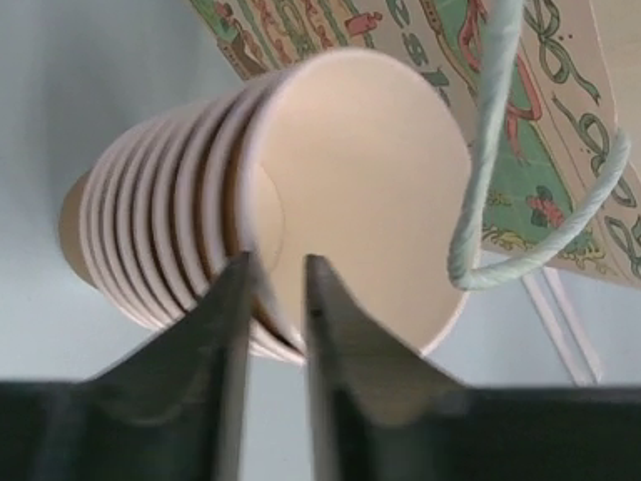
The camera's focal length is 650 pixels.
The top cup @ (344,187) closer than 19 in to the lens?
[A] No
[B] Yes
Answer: [B] Yes
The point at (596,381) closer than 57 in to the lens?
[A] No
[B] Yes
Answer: [B] Yes
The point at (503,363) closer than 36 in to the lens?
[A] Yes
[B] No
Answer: [A] Yes
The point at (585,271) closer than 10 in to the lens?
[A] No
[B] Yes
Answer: [B] Yes
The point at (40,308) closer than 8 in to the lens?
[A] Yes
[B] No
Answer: [B] No
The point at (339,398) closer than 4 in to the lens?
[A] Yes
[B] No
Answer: [A] Yes
